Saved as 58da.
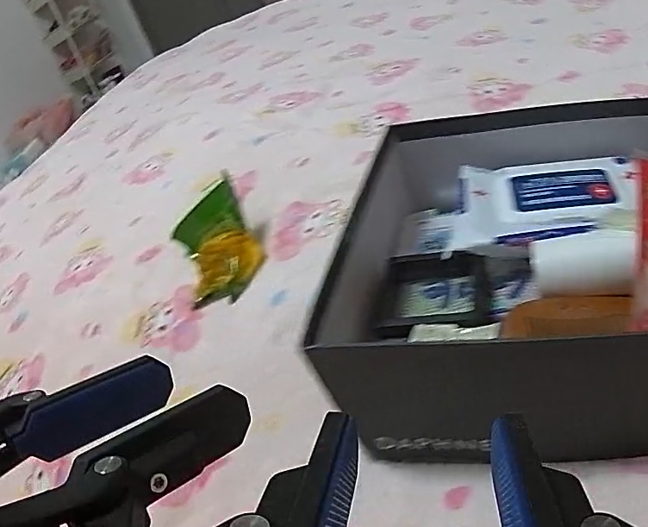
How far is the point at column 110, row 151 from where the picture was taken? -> approximately 969 mm
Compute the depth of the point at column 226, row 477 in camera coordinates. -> approximately 341 mm
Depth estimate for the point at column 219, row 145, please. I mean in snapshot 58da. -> approximately 742 mm
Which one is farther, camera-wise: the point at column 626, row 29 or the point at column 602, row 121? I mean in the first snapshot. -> the point at column 626, row 29
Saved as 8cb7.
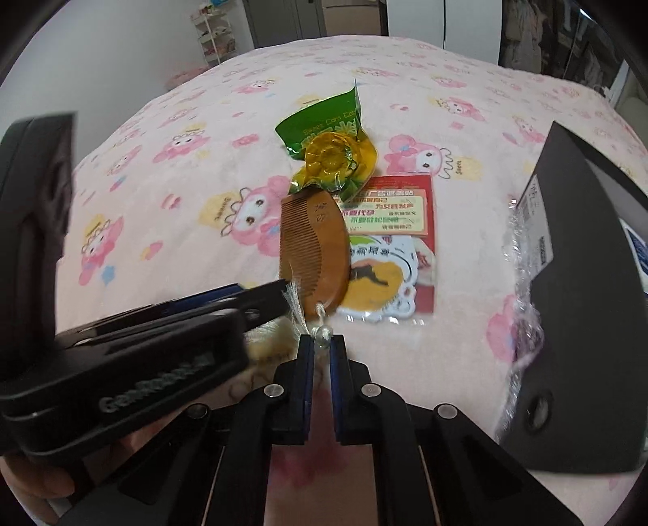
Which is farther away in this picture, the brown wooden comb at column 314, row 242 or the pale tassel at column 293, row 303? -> the brown wooden comb
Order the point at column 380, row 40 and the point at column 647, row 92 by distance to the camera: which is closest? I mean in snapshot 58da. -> the point at column 647, row 92
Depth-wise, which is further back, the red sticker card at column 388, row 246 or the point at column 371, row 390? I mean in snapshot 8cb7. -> the red sticker card at column 388, row 246
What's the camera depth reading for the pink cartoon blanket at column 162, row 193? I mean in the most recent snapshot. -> approximately 223 mm
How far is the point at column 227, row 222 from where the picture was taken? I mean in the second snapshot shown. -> approximately 196 mm
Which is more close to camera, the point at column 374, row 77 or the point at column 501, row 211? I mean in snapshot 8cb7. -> the point at column 501, row 211
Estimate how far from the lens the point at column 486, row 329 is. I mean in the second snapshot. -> approximately 128 mm
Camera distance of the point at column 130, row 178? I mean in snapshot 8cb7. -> approximately 255 mm
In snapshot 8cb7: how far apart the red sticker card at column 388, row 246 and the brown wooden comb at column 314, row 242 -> approximately 51 mm
